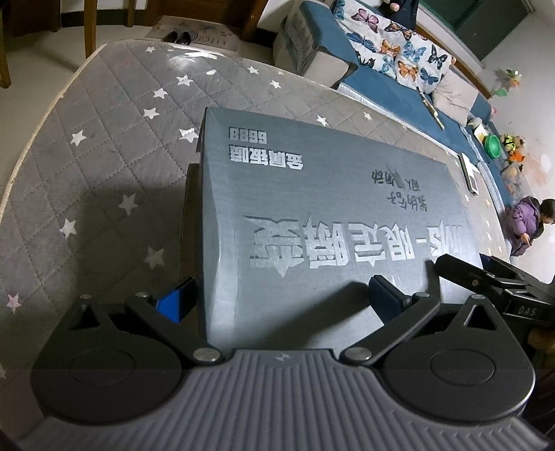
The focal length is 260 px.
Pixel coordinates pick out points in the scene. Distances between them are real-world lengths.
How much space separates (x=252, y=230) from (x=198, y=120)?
0.846ft

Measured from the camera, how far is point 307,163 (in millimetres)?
164

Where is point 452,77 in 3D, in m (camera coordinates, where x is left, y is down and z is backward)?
(-1.488, -1.224, -1.649)

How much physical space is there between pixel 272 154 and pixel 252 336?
0.344 feet

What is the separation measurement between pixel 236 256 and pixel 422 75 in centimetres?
219.8

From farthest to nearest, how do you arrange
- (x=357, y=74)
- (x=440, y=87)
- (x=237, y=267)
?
(x=440, y=87), (x=357, y=74), (x=237, y=267)

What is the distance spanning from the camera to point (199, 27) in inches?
59.70

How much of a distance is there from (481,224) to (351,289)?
2.171 ft

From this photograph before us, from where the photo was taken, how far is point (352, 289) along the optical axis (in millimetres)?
141

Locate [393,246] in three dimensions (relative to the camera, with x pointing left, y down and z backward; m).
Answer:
(-0.076, 0.020, -0.165)

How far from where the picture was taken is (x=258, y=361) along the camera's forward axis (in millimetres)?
58

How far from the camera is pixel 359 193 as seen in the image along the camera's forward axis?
17.0 centimetres

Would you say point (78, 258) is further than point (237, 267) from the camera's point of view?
Yes

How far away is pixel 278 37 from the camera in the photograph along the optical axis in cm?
143.5

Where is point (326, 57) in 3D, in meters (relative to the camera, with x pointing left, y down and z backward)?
(-0.200, -0.728, -1.007)

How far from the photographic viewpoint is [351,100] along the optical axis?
50.8 centimetres

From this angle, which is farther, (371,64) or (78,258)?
(371,64)

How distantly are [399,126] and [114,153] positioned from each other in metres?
0.59

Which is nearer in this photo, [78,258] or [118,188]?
[78,258]

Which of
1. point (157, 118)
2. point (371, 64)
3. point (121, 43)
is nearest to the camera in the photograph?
point (157, 118)

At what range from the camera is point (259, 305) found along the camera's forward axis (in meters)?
0.12

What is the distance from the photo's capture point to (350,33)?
51.91 inches

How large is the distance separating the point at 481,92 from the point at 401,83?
5.590 feet
